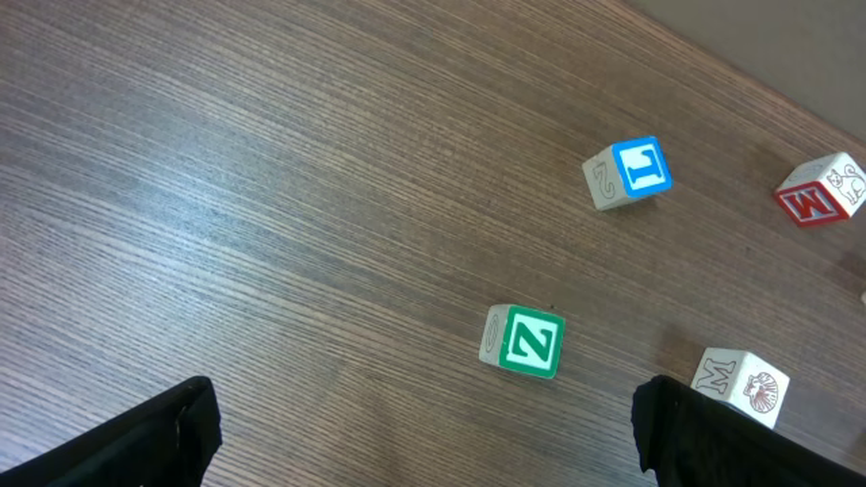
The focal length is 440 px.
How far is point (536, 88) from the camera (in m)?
0.271
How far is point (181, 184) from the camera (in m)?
0.222
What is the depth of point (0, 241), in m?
0.202
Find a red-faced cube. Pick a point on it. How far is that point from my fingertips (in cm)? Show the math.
Where the fingertips would meet: at (430, 400), depth ≈ 9.5 cm
Red-faced cube: at (819, 195), depth ≈ 26.7 cm
Forward = object depth − fingertip depth = 26.7 − 9.5 = 17.2 cm
Right of the fingertips ≈ 23.7 cm
Down from the fingertips ≈ -6.4 cm
Total distance = √(forward² + right² + down²) = √(17.2² + 23.7² + (-6.4)²) = 30.0 cm
